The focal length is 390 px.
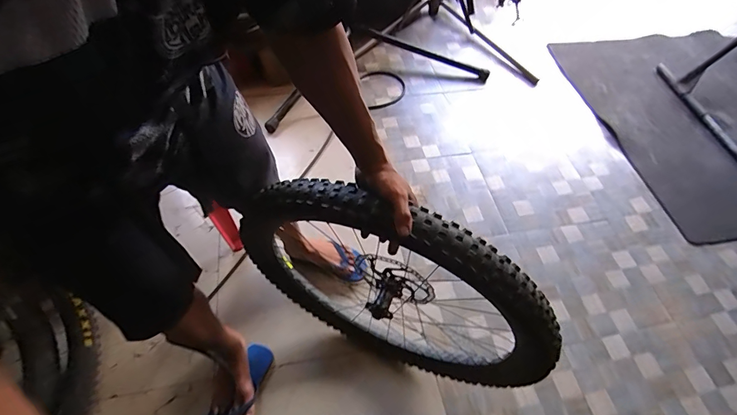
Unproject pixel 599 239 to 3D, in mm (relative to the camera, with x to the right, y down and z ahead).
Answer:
(801, 110, 1344)

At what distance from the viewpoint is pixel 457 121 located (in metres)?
1.74

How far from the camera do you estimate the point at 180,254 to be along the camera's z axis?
2.005ft

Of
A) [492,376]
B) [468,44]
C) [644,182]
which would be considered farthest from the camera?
[468,44]

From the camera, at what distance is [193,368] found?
1.11 meters

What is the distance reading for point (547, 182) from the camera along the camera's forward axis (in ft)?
4.96

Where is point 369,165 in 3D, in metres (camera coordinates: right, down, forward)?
(0.001, -0.060, 0.565)

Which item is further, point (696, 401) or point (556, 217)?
point (556, 217)

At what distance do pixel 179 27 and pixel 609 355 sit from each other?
4.332 feet

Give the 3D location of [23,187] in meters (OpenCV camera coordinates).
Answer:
(-0.377, -0.022, 0.438)

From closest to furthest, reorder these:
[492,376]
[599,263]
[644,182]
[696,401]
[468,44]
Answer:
[492,376] < [696,401] < [599,263] < [644,182] < [468,44]

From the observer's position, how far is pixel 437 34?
210.7 cm

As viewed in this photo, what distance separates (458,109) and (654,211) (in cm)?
87.1

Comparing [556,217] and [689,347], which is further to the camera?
[556,217]

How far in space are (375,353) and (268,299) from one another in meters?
0.37

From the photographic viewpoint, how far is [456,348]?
91.3cm

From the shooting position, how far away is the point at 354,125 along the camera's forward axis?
53.3cm

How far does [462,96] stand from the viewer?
1.81 m

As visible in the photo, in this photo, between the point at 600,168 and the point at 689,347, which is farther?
the point at 600,168

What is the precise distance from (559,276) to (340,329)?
28.90 inches

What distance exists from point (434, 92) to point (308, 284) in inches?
44.17

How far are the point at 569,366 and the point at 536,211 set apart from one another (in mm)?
533

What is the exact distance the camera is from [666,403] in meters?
1.05
